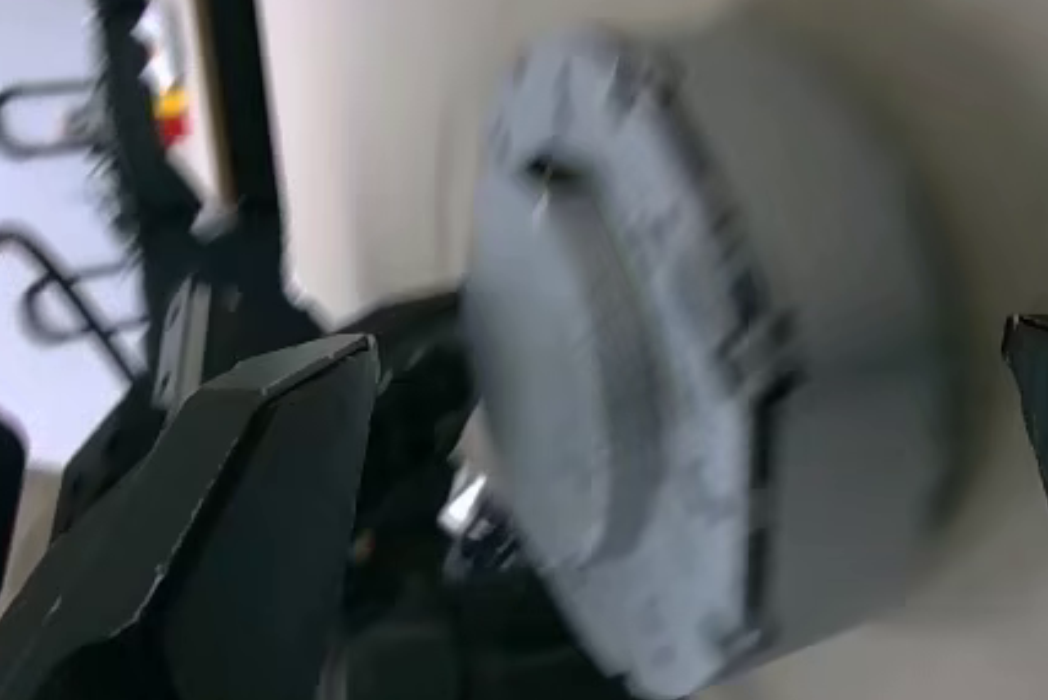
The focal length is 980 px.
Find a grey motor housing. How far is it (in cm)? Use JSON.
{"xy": [708, 325], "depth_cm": 9.2}
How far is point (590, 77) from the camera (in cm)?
10.9
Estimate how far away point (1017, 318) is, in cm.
9.0
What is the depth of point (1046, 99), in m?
0.10
